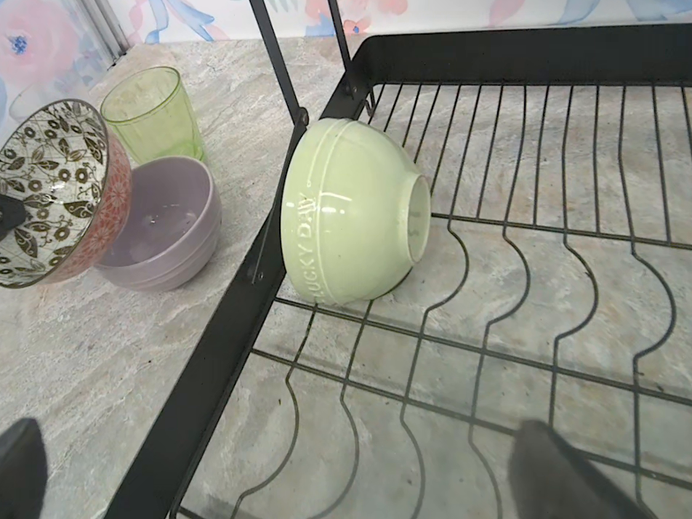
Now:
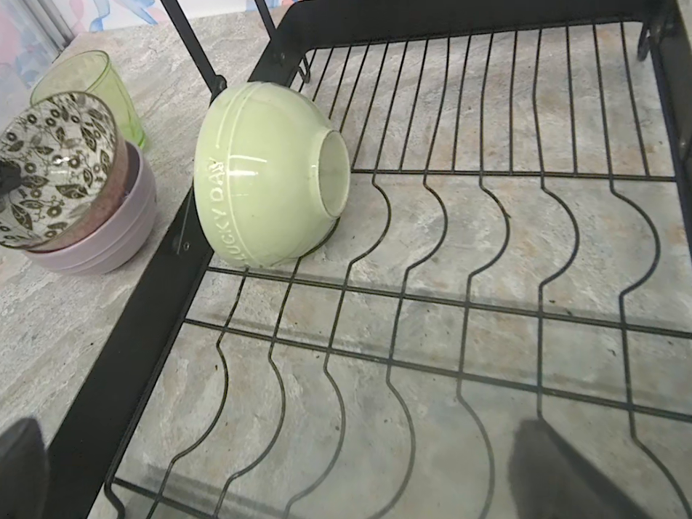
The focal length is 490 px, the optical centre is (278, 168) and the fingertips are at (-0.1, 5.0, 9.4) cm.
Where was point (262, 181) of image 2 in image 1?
[347, 220]
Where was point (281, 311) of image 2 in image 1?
[353, 352]
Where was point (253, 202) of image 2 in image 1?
[339, 241]
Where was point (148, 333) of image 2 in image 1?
[220, 358]
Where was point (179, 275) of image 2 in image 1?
[250, 303]
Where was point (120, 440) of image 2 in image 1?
[187, 466]
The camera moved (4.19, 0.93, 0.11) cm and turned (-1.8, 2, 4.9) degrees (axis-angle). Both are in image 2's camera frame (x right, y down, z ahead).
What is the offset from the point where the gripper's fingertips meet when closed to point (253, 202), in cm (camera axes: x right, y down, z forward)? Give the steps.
Match in image 1: (339, 241)
Lens distortion: small
Without the rotation = (339, 241) rotated by (1.8, -2, -4.9) degrees = (327, 220)
Disparity in x = 327 - 253 = 74 px
Pixels from centre = 327 - 278 = 49 px
Depth = (focal length * move right - pixels from centre * move ahead) / disparity = (490 * 4.19 - 49 * 0.11) / 74 = (2053.1 - 5.39) / 74 = 2047.71 / 74 = 27.7 cm
Right of the camera = (x - centre x) * depth / focal length = (253 - 278) * 27.7 / 490 = -1.4 cm
Down from the camera = (y - centre y) * depth / focal length = (202 - 168) * 27.7 / 490 = 1.9 cm
From the fingertips = (right, down, depth) - fingertips = (-1.4, 1.9, 27.7) - (-0.1, 5.0, 9.4) = (-1.3, -3.1, 18.3) cm
Between the fingers? no
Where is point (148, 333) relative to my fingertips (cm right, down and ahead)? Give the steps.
Match in image 1: (220, 358)
Lens distortion: small
Without the rotation = (220, 358) rotated by (1.8, -2, -4.9) degrees = (219, 346)
Disparity in x = 219 - 148 = 71 px
Pixels from centre = 219 - 278 = -59 px
Depth = (focal length * move right - pixels from centre * move ahead) / disparity = (490 * 4.19 - (-59) * 0.11) / 71 = (2053.1 - (-6.49)) / 71 = 2059.59 / 71 = 29.0 cm
Right of the camera: about -7.7 cm
Down from the camera: about 9.1 cm
From the fingertips = (right, down, depth) - fingertips = (-7.7, 9.1, 29.0) - (-0.1, 5.0, 9.4) = (-7.6, 4.1, 19.6) cm
Between the fingers? no
